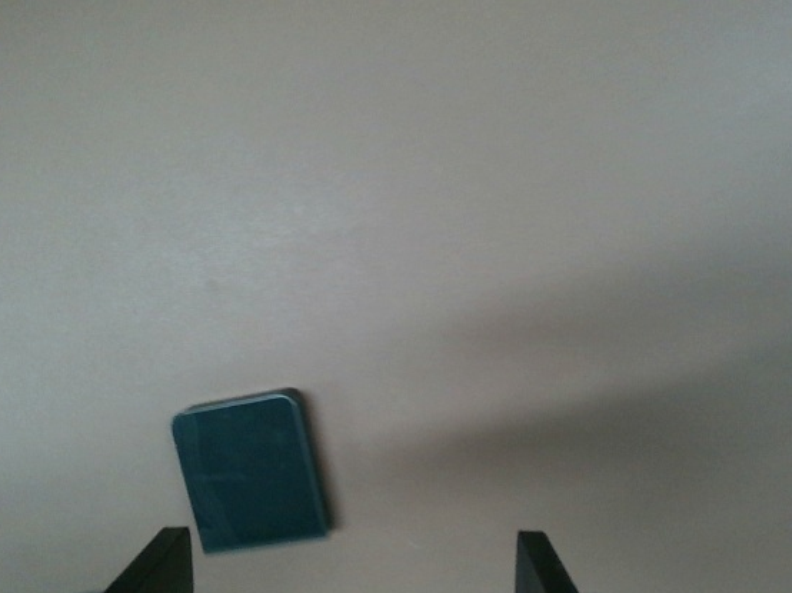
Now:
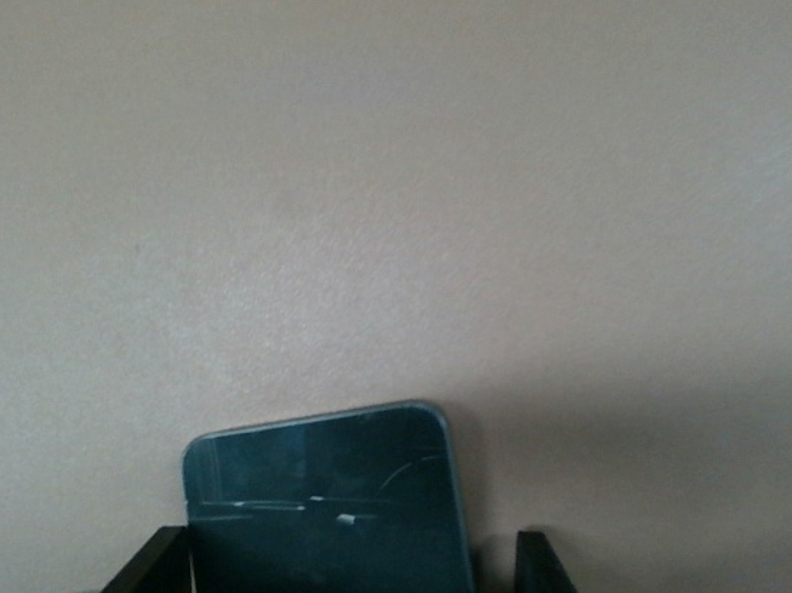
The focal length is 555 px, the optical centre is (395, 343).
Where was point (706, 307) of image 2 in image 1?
[423, 341]
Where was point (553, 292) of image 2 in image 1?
[348, 333]
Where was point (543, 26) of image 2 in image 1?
[340, 186]
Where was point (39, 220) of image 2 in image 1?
[74, 295]
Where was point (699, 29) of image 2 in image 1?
[421, 190]
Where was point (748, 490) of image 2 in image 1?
[442, 429]
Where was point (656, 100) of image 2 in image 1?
[399, 230]
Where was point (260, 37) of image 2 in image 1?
[185, 190]
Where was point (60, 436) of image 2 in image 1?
[102, 411]
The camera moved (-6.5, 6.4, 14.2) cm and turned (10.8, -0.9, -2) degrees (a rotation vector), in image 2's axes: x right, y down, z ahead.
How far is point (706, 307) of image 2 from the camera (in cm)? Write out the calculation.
Match in image 1: (423, 341)
Lens distortion: small
Corrected for the turn = (423, 341) rotated by (-10.8, 0.9, 2) degrees = (431, 448)
Shift in x = 431 − 706 = -275 px
Pixels from centre = 431 − 395 = 36 px
Depth = (focal length × move right − pixels from centre × move ahead) / shift = (555 × (-6.5) − 36 × 14.2) / (-275) = (-3607.5 − 511.2) / (-275) = -4118.7 / (-275) = 15.0 cm
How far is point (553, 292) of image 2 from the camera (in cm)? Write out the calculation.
Match in image 1: (348, 333)
Lens distortion: small
Corrected for the turn = (348, 333) rotated by (-10.8, 0.9, 2) degrees = (355, 437)
Shift in x = 355 − 553 = -198 px
Pixels from centre = 355 − 395 = -40 px
Depth = (focal length × move right − pixels from centre × move ahead) / shift = (555 × (-6.5) − (-40) × 14.2) / (-198) = (-3607.5 − (-568)) / (-198) = -3039.5 / (-198) = 15.4 cm
